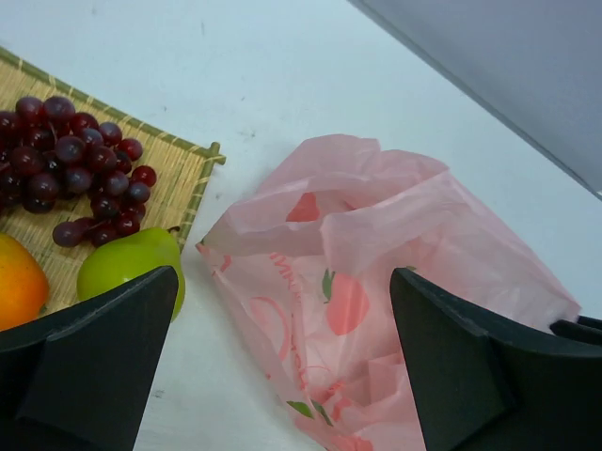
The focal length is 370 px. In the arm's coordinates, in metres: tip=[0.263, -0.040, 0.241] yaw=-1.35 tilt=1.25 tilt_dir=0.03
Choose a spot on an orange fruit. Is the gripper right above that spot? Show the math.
Orange fruit: pixel (17, 282)
Where the gripper would land: (169, 316)
Offset right in the picture ≈ -0.109 m
Offset up in the picture ≈ 0.011 m
Picture right, in the arm's axes = (cos(yaw), sin(yaw)) = (cos(-1.35), sin(-1.35)) = (0.219, -0.976)
Picture up, in the arm's axes = (-sin(yaw), cos(yaw)) = (0.976, 0.219)
Move = offset right * picture right + offset up * picture up = -0.109 * (0.219, -0.976) + 0.011 * (0.976, 0.219) = (-0.013, 0.109) m
Target = tip + move = (0.263, -0.040) + (-0.013, 0.109) = (0.250, 0.069) m
Length of the move = sqrt((-0.013)^2 + 0.109^2) = 0.110 m
Lined up (within 0.02 m)? 0.110 >= 0.02, so no
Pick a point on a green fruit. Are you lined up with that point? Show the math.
Green fruit: pixel (127, 268)
Where the gripper would land: (169, 316)
Offset right in the picture ≈ -0.047 m
Offset up in the picture ≈ 0.025 m
Picture right, in the arm's axes = (cos(yaw), sin(yaw)) = (cos(-1.35), sin(-1.35)) = (0.219, -0.976)
Picture up, in the arm's axes = (-sin(yaw), cos(yaw)) = (0.976, 0.219)
Move = offset right * picture right + offset up * picture up = -0.047 * (0.219, -0.976) + 0.025 * (0.976, 0.219) = (0.014, 0.051) m
Target = tip + move = (0.263, -0.040) + (0.014, 0.051) = (0.277, 0.011) m
Length of the move = sqrt(0.014^2 + 0.051^2) = 0.053 m
Lined up (within 0.02 m)? 0.053 >= 0.02, so no
